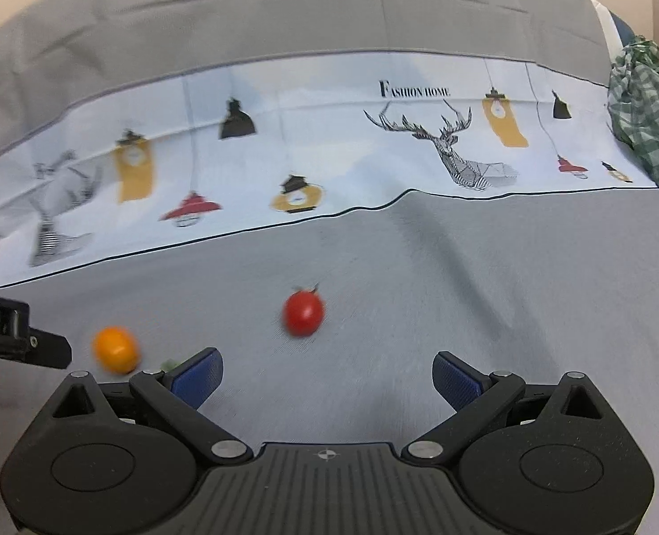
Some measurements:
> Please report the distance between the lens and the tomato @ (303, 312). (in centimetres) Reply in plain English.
That's 24.0 centimetres.
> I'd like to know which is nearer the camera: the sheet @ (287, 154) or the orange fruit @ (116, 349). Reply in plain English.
Pretty sure it's the orange fruit.
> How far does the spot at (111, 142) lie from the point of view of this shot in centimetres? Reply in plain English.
Roughly 40.3 centimetres.
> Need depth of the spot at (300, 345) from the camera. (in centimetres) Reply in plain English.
23.7 centimetres from the camera.
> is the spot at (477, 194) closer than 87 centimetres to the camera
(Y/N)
Y
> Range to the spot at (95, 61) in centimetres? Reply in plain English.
Around 33.9 centimetres.
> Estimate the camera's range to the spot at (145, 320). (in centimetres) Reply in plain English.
Roughly 26.4 centimetres.
